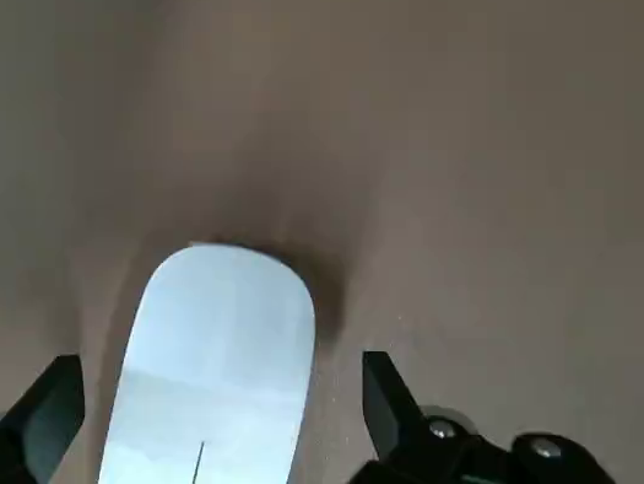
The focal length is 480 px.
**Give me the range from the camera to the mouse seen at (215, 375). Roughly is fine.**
150 mm

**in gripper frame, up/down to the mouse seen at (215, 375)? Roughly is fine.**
down: 3 mm

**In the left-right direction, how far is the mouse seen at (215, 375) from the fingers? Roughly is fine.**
left: 3 mm

